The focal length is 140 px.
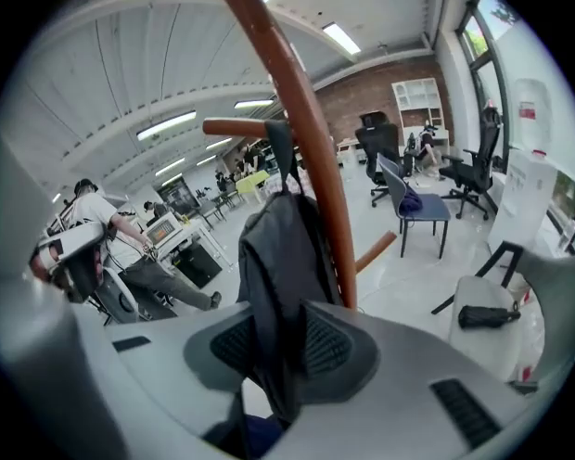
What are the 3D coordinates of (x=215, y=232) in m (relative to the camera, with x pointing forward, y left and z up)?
(3.550, 1.954, -0.062)

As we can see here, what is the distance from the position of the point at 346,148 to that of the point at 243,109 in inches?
137.40

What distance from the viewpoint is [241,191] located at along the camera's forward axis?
161.71 inches

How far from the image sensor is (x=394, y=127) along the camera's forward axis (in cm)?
99.7

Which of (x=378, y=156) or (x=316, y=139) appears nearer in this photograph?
(x=316, y=139)

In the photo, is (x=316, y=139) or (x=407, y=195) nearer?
(x=316, y=139)

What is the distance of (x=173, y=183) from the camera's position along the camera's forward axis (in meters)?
4.653

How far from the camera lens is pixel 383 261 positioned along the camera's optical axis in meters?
1.072

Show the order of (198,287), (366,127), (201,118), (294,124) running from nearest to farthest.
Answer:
(294,124) < (366,127) < (198,287) < (201,118)

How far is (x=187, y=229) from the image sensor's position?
1470 mm

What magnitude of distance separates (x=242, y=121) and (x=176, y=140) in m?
5.238

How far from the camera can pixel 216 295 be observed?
1.448 meters

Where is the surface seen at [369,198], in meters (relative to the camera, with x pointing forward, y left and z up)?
(1.990, -1.290, 0.505)

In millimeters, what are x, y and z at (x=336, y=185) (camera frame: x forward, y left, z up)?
(125, -46, 43)

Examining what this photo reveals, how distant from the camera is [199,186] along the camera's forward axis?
5203 mm

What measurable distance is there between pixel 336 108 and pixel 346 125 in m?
0.584

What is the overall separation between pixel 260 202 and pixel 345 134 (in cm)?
337.9

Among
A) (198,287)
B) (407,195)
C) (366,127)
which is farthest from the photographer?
(198,287)

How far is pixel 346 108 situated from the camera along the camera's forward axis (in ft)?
10.119

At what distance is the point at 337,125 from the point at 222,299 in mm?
5100

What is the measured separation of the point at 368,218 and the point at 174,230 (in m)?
2.420

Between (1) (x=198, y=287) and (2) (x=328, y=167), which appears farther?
(1) (x=198, y=287)

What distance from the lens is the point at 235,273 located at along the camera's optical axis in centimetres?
177.1
